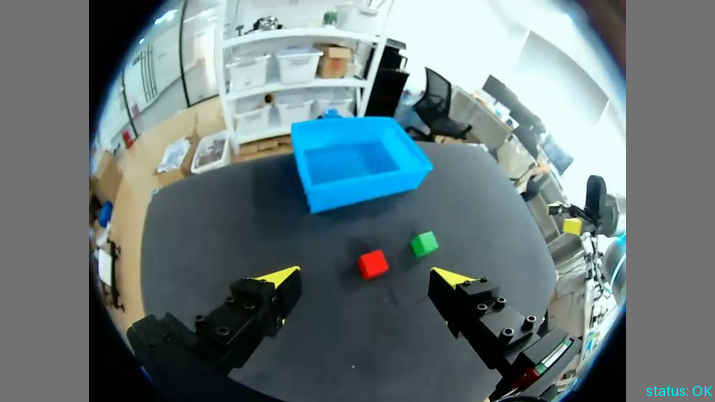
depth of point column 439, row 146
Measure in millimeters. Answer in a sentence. The range from the camera to point column 439, row 146 is 511 mm.
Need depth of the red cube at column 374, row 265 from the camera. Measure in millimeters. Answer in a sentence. The distance between the lens and the red cube at column 374, row 265 is 226 mm.
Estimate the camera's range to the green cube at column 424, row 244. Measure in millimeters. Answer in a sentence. The green cube at column 424, row 244 has a depth from the camera of 261 mm.
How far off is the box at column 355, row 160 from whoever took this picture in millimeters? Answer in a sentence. The range from the camera to the box at column 355, row 160 is 366 mm.
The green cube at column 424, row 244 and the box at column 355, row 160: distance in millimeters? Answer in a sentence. The vector from the green cube at column 424, row 244 to the box at column 355, row 160 has a length of 220 mm.
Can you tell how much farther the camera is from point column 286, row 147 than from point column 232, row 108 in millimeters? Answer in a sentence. Point column 286, row 147 sits deeper in the scene than point column 232, row 108, by 424 mm.
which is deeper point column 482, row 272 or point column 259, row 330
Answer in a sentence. Between point column 482, row 272 and point column 259, row 330, the one lying at greater depth is point column 482, row 272.
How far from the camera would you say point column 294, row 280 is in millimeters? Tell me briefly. The depth of point column 294, row 280 is 95 mm.
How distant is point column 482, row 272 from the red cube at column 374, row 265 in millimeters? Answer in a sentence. Going straight from the red cube at column 374, row 265 to point column 482, row 272 covers 247 mm.
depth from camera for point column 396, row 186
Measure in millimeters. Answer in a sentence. The distance from the camera to point column 396, row 186 is 316 mm.
